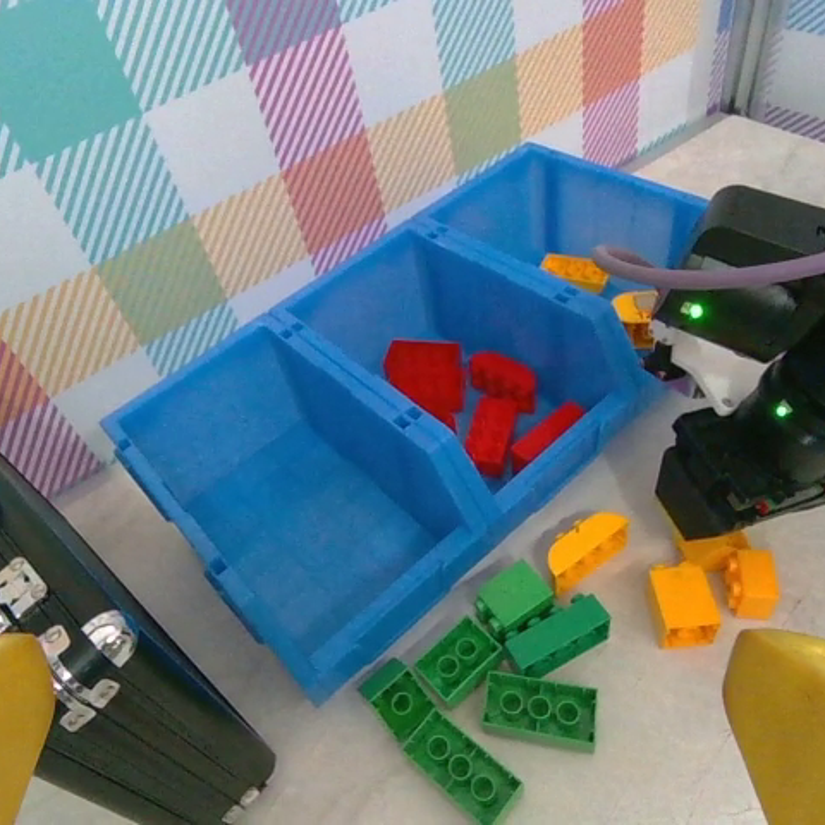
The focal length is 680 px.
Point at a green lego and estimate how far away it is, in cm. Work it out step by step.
Location: (507, 683)
Opposite edges: (485, 701), (594, 721)
Size in pixels = √((594 - 485)² + (721 - 701)²) = 111 px
Actual size ≈ 6.4 cm
Depth = focal length × actual size / size in pixels = 680 × 6.4 / 111 = 39.2 cm
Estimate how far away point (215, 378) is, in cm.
51.8
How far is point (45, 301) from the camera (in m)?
0.528
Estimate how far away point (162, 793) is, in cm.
31.8
